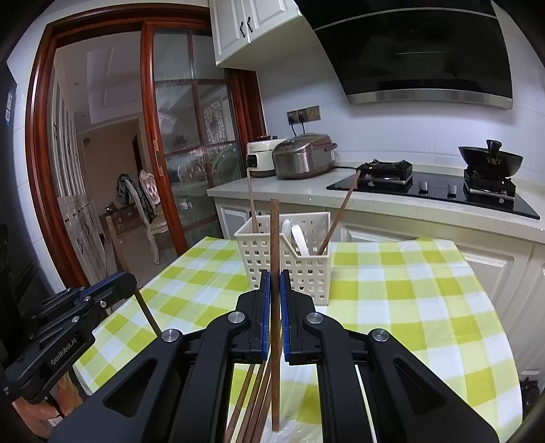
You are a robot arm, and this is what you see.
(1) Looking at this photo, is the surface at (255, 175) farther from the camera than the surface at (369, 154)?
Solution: Yes
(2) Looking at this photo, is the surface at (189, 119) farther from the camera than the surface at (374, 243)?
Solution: Yes
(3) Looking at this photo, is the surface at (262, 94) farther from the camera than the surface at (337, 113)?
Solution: Yes
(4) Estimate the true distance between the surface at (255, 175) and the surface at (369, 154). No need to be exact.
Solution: Around 69 cm
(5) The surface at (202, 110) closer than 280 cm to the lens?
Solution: Yes
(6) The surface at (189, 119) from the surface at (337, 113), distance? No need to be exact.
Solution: Around 94 cm
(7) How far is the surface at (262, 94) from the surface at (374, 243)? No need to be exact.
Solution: Around 139 cm
